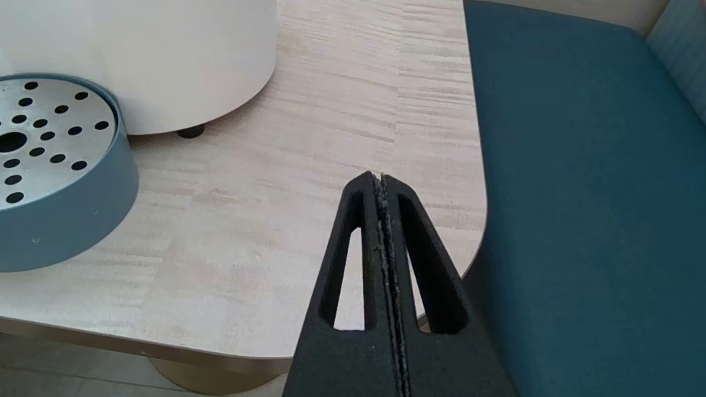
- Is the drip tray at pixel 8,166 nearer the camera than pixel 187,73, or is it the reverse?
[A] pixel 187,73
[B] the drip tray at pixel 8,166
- [B] the drip tray at pixel 8,166
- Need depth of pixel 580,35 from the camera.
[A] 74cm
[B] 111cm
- [B] 111cm
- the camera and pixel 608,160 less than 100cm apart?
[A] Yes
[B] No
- [A] Yes
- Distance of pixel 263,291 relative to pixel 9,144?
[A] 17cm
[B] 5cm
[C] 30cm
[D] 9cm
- [A] 17cm
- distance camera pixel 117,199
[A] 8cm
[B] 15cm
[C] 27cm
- [C] 27cm
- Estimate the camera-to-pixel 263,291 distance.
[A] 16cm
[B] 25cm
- [B] 25cm
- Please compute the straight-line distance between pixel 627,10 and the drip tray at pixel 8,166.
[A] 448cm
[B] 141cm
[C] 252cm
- [B] 141cm
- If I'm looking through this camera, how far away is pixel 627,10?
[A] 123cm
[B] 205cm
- [A] 123cm
